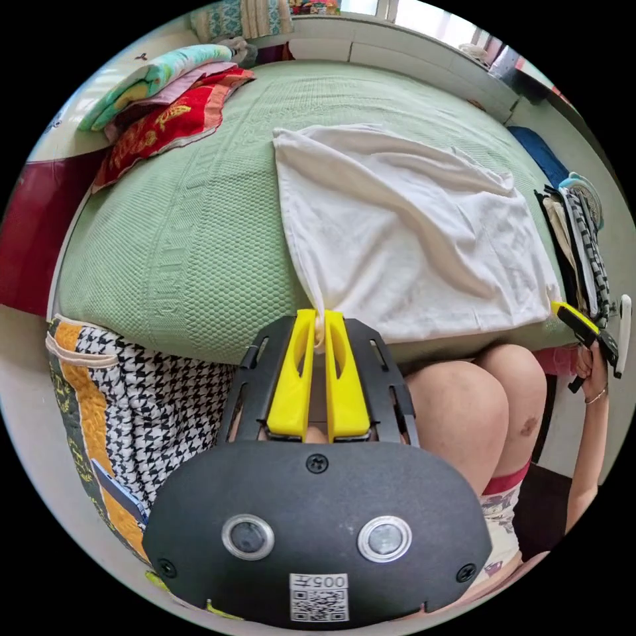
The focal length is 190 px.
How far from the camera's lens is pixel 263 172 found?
9.26 inches

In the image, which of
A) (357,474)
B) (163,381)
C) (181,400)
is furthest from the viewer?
(181,400)

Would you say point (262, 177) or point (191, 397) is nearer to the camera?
point (262, 177)

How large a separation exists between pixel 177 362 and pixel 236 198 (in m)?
0.354

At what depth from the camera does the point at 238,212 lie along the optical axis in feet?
0.771

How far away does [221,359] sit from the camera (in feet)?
0.841

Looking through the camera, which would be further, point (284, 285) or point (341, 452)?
point (284, 285)

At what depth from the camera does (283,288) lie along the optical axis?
22.9 centimetres

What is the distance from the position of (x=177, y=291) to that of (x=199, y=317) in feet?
0.178

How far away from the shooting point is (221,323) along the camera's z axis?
229 mm

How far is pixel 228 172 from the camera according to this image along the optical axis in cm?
23.6

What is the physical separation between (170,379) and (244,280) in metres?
0.305

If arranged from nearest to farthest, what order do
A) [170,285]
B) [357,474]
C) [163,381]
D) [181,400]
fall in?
[357,474], [170,285], [163,381], [181,400]

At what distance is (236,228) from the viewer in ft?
0.764

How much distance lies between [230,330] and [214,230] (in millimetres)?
152

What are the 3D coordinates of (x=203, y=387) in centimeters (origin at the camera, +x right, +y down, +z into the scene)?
(-32.0, 17.5, 42.1)

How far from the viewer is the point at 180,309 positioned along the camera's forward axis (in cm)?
21.9

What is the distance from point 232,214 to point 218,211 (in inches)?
1.05

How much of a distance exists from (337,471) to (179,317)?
0.278 m

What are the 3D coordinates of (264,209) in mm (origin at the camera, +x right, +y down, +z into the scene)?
(-85, -165, 236)

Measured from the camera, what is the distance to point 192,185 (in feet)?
0.771

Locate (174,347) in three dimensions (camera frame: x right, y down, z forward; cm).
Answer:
(-23.3, 4.0, 23.7)

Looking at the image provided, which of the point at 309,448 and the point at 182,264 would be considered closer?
the point at 309,448
